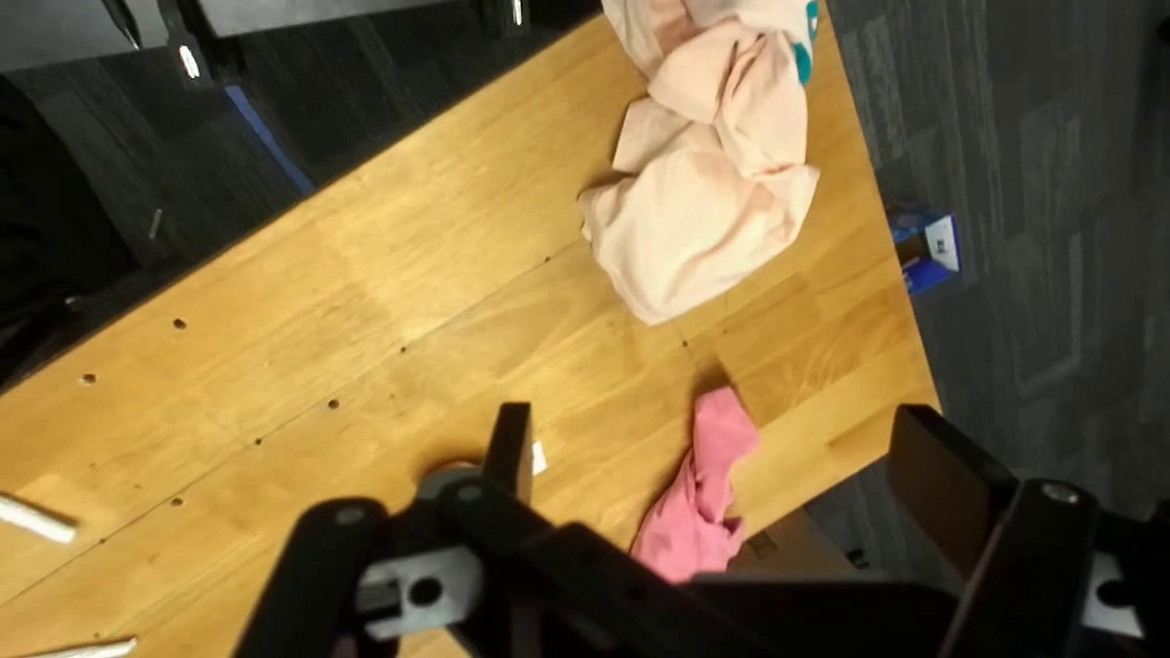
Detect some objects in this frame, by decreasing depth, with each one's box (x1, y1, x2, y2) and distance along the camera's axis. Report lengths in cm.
- blue cardboard box: [887, 206, 961, 296]; 158.0 cm
- brown cardboard box: [729, 510, 855, 575]; 112.5 cm
- pink cloth: [632, 387, 759, 582]; 72.5 cm
- peach cloth: [580, 0, 819, 324]; 51.7 cm

